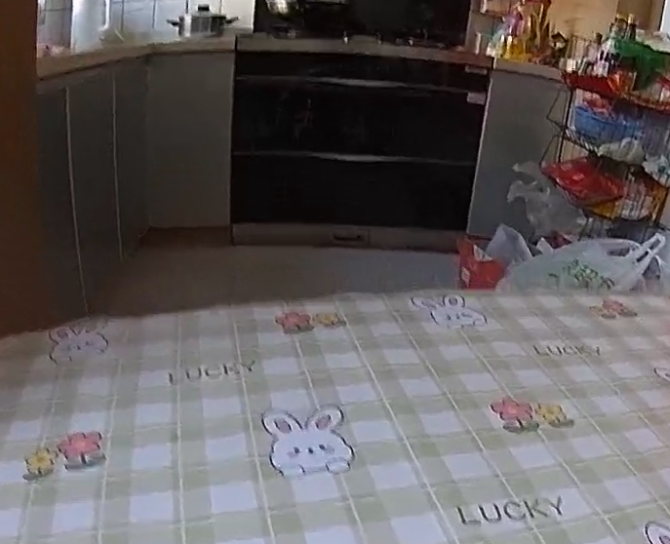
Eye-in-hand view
[request] Looking at this photo, what's the depth of the spot at (x=94, y=492) (m)? Number only.
[reply] 0.43
[request] Depth estimate for the spot at (x=367, y=64), please. Use m. Number only.
[reply] 2.08
[request] Give the 3D distance separating the spot at (x=180, y=49) and the spot at (x=208, y=314). Use m. Number only.
[reply] 1.60
[request] quick q: the spot at (x=530, y=126) under 1.6 meters from the cam? Return a boolean.
[reply] false
[request] Guess how far the spot at (x=208, y=314) is from the lens. Use m. Number only.
[reply] 0.72
[request] Please determine how far apart the spot at (x=210, y=255) and the spot at (x=530, y=126) are. Use m. Number only.
[reply] 1.26
[request] In this picture, how far from the camera is the spot at (x=180, y=49) (m)? Number only.
[reply] 2.01
